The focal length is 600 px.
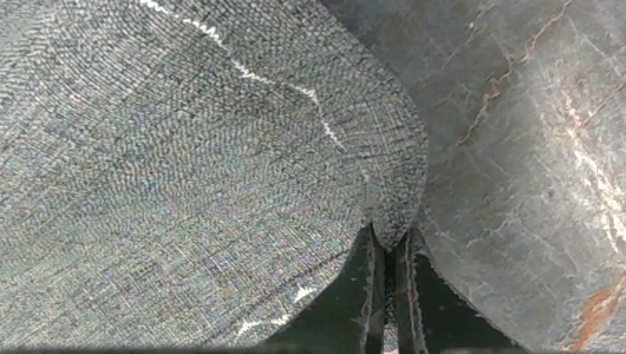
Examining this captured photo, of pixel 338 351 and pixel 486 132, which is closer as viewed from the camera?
pixel 338 351

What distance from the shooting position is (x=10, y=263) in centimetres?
18.9

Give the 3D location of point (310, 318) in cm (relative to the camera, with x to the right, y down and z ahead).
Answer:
(0.0, 2.1, 9.1)

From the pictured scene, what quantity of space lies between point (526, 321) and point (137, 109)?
0.12 meters

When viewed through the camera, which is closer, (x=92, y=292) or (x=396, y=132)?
(x=396, y=132)

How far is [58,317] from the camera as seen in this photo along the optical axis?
0.634 feet

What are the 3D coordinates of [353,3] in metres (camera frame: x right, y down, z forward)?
(0.011, -0.044, 0.150)

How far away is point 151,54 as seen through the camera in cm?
15.8

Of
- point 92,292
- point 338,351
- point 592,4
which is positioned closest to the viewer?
point 338,351

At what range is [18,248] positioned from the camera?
0.19 metres

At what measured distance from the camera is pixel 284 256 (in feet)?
0.55

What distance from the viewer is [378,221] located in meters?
0.15

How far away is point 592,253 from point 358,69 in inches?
3.00

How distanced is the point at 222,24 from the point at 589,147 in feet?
0.31

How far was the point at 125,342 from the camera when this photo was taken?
7.46 inches

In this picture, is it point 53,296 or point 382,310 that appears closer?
point 382,310

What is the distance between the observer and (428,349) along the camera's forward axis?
0.08m

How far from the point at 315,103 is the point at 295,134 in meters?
0.01

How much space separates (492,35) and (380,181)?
0.151ft

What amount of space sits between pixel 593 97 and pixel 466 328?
0.273ft

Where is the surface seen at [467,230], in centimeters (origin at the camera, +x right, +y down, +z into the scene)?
(4.1, 1.4, 15.4)

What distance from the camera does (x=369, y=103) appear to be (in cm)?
15.0

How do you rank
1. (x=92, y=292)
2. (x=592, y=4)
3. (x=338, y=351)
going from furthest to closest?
(x=92, y=292)
(x=592, y=4)
(x=338, y=351)
